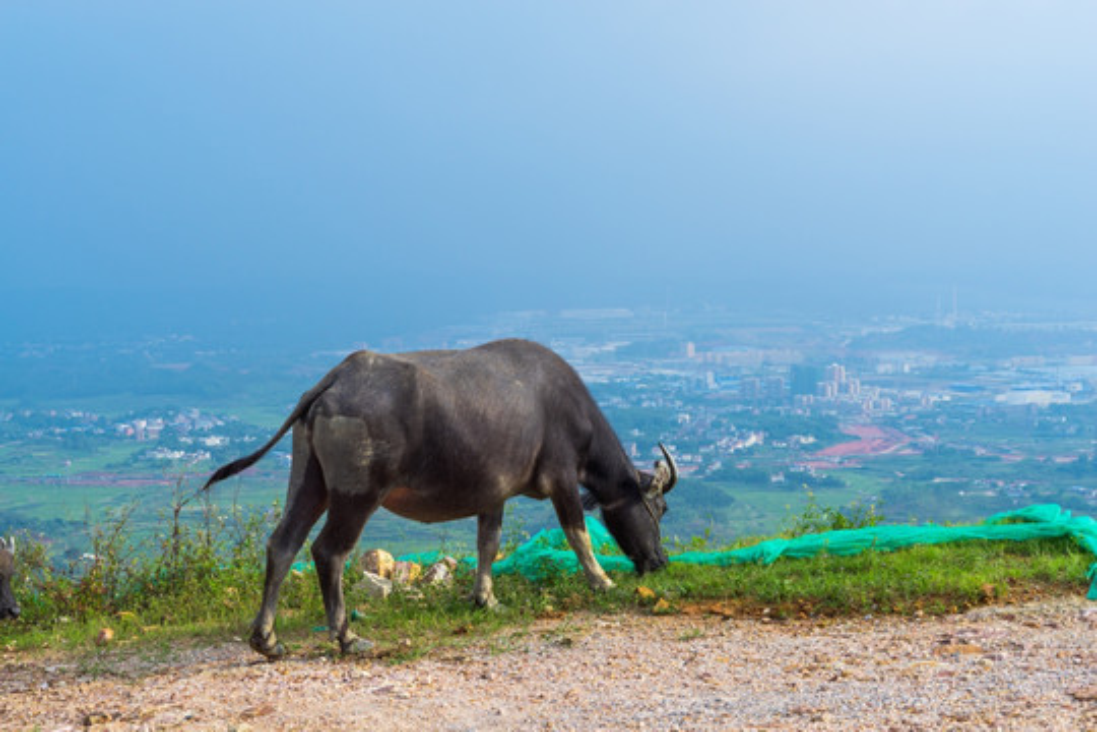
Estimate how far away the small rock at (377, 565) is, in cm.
989.8
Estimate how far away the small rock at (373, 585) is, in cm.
857.4
